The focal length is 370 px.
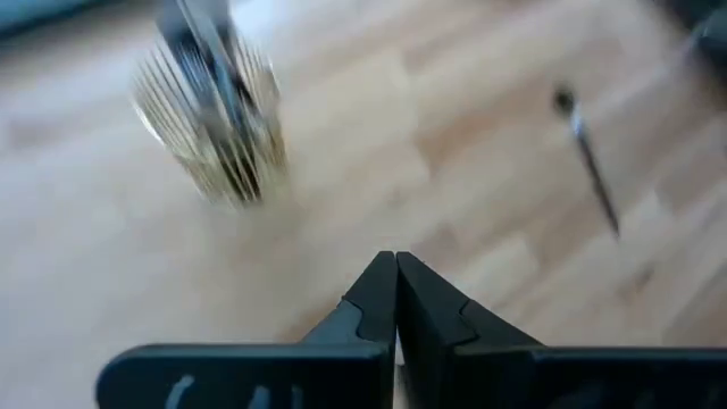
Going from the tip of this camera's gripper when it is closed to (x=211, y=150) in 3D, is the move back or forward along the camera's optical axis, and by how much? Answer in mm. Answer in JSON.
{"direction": "forward", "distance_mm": 115}

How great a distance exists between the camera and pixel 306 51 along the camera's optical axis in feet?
1.102

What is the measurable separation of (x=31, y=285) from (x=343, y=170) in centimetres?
23.6

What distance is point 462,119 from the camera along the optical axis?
0.337 meters

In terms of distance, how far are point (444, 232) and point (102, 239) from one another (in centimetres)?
26.0

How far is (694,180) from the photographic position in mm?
353

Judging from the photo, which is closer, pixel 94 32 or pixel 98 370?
pixel 98 370

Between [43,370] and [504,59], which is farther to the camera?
[504,59]

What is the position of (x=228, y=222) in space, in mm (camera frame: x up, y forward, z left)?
(-10, 283, 106)

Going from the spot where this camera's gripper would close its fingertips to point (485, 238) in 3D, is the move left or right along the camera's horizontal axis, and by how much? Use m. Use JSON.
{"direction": "right", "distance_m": 0.090}

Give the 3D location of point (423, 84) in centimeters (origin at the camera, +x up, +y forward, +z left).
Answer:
(11.5, 34.2, -5.3)

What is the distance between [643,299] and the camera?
0.311 meters

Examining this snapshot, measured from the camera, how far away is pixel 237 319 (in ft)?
0.866

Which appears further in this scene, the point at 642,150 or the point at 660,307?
the point at 642,150

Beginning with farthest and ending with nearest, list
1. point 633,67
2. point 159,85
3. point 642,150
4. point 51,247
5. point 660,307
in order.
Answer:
1. point 633,67
2. point 642,150
3. point 660,307
4. point 51,247
5. point 159,85

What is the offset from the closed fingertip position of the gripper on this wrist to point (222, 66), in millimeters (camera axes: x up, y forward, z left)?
(100, 98, 92)

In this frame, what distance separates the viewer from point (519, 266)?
0.304 m

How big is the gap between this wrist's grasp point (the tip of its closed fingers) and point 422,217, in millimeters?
199

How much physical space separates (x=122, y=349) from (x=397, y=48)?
1.091ft

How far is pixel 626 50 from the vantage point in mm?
389

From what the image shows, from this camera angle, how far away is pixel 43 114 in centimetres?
28.7

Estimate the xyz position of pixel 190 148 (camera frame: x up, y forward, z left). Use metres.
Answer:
(0.037, 0.222, 0.107)

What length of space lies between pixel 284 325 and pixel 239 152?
0.416 feet

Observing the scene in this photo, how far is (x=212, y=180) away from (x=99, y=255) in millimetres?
98

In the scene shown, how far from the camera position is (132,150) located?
11.36 inches

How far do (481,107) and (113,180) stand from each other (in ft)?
1.039

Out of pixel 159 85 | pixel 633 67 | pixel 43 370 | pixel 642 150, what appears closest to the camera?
pixel 159 85
